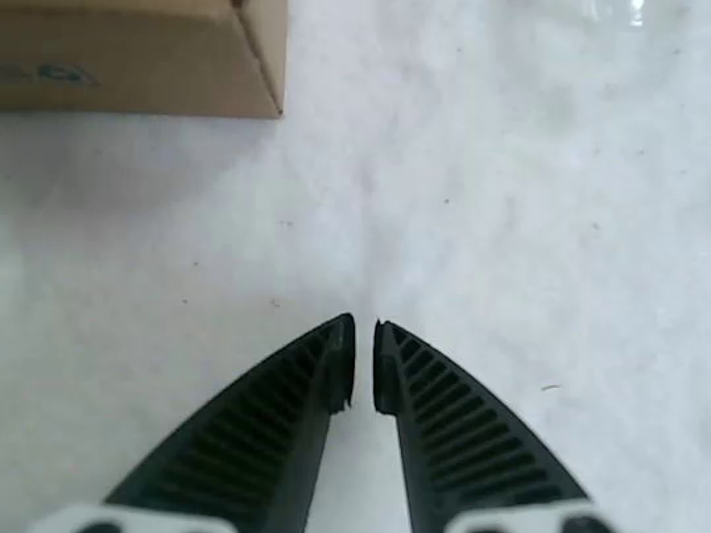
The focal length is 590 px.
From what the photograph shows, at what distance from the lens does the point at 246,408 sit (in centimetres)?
10.5

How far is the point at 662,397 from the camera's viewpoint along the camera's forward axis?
0.491ft

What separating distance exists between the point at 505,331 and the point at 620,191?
4.8 cm

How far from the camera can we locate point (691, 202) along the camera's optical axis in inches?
6.06

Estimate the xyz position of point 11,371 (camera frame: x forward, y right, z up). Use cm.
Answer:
(14.9, -8.3, -2.5)

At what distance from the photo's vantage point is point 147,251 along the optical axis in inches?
5.97

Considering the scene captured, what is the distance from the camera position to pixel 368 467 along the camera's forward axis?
15.1 cm

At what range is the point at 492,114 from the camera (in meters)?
0.155

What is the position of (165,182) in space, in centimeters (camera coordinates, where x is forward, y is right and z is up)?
(15.3, -4.7, 2.1)

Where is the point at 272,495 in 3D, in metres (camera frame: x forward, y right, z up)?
(0.088, -0.012, -0.034)

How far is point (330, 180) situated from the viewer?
15.3 centimetres

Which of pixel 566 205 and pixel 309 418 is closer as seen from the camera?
pixel 309 418

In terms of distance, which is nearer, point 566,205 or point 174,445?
point 174,445

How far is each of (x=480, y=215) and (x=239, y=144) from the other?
64 millimetres

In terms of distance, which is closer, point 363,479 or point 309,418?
point 309,418

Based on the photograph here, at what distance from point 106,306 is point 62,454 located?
0.037m

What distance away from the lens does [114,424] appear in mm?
148

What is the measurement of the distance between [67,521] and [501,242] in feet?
0.371

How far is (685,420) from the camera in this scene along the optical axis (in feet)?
0.490

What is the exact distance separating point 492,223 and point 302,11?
74 mm

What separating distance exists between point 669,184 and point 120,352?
0.483 ft
